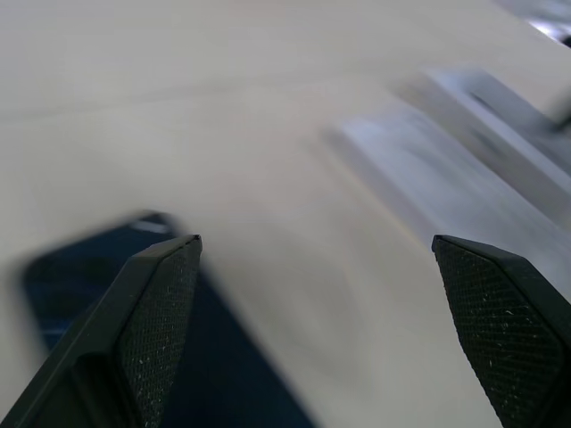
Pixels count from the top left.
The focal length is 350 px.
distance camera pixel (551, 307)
0.063 metres.
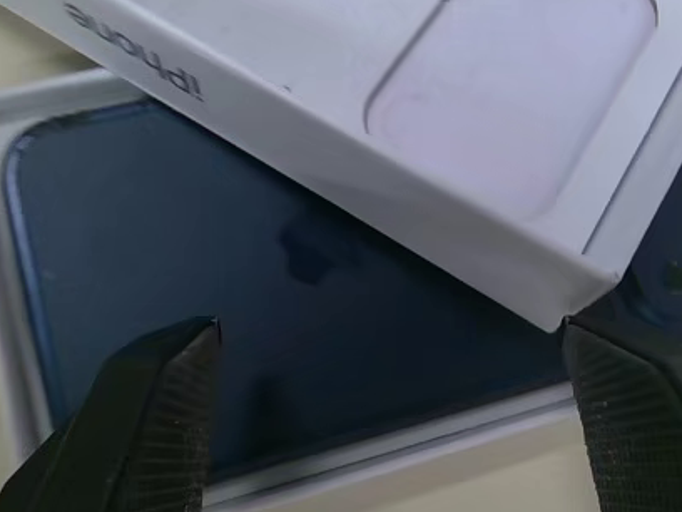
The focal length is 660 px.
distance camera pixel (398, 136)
0.136 metres.
